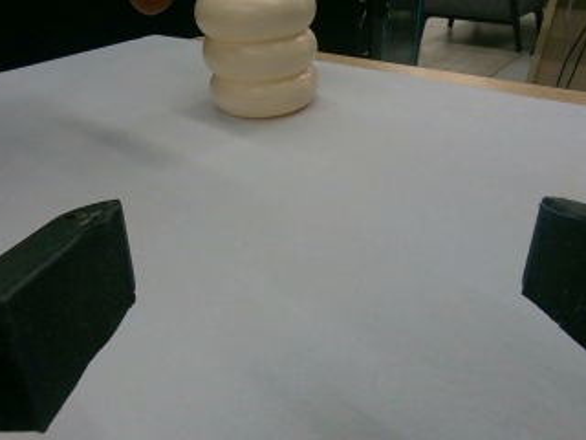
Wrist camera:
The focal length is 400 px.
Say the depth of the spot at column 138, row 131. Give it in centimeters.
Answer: Approx. 35.5 centimeters
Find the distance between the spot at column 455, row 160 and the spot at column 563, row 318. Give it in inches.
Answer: Approx. 8.5 inches
